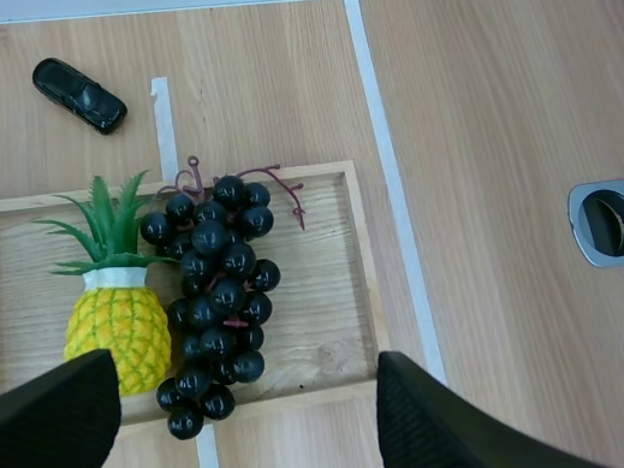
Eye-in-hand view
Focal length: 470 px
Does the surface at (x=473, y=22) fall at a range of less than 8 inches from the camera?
no
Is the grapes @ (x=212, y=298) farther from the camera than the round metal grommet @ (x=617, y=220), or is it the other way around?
round metal grommet
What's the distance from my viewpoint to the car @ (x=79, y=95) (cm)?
32
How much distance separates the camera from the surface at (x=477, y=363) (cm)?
34
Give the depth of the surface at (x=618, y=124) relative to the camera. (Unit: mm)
402
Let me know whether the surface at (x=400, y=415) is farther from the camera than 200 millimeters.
no
